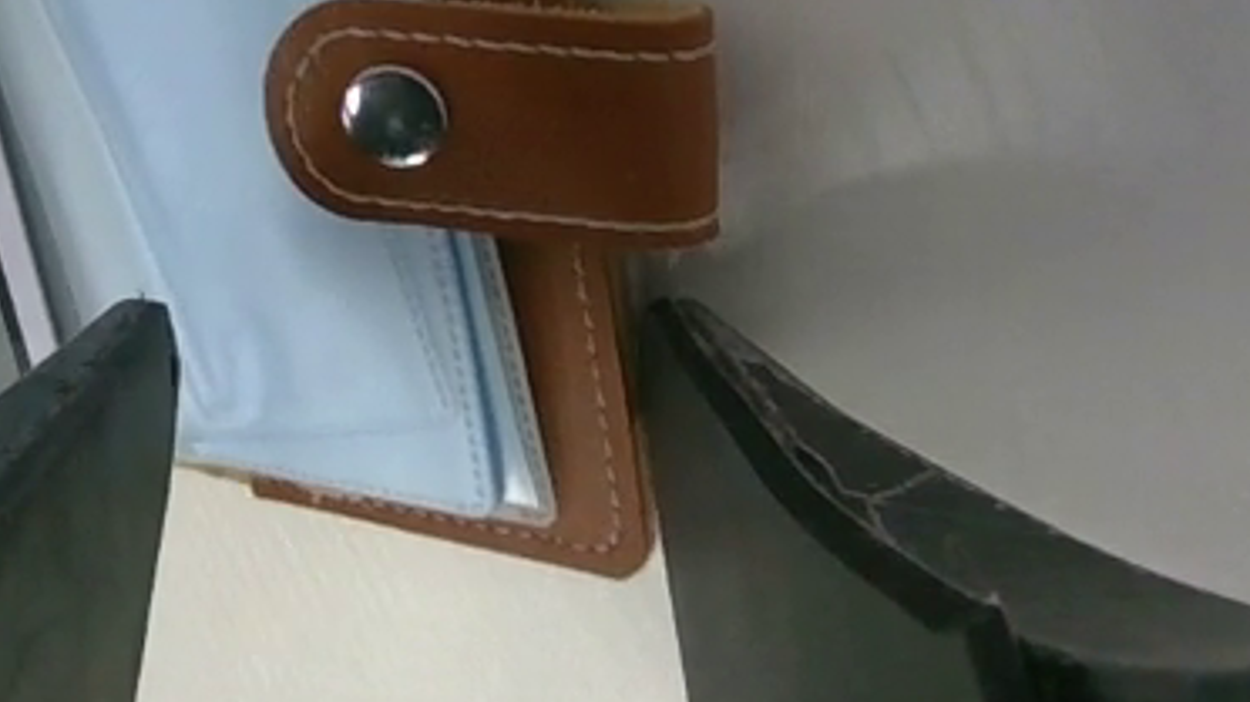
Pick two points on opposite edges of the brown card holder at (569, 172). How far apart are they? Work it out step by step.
Real size ≈ 4.3 cm
Edges: (267, 89), (709, 56)
Size in the image = √((709 - 267)² + (89 - 56)²) = 443 px
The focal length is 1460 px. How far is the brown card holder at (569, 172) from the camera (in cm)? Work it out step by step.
Distance = focal length · real size / size in the image = 1460 · 4.3 / 443 = 14.2 cm
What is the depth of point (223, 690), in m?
0.217
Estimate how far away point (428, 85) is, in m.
0.136
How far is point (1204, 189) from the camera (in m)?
0.121
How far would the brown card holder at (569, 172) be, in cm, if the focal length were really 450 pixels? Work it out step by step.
Distance = focal length · real size / size in the image = 450 · 4.3 / 443 = 4.4 cm
